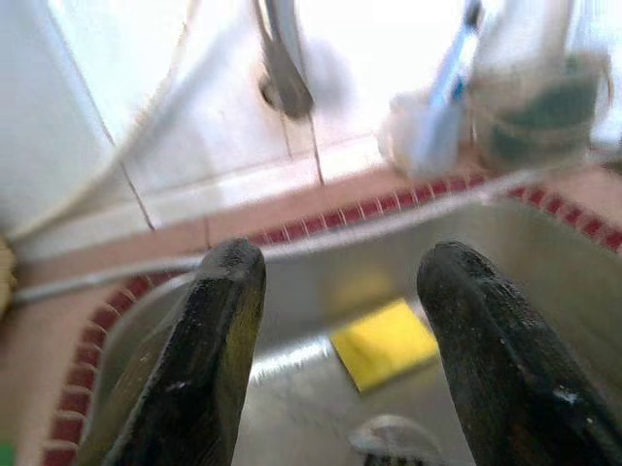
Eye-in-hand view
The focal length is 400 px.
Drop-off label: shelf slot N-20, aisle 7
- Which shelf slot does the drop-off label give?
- Slot N-20
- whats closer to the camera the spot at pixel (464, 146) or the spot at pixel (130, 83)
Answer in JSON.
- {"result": "spot at pixel (130, 83)"}
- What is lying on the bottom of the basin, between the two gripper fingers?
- It is a flat yellow square that looks like a sponge or cloth.
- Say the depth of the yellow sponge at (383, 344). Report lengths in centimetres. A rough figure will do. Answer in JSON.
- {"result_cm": 40}
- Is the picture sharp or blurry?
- The picture is rather blurry, especially in the background.
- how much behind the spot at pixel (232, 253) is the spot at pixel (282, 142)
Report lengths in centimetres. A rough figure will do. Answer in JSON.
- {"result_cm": 31}
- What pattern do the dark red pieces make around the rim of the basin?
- A row of small square tiles
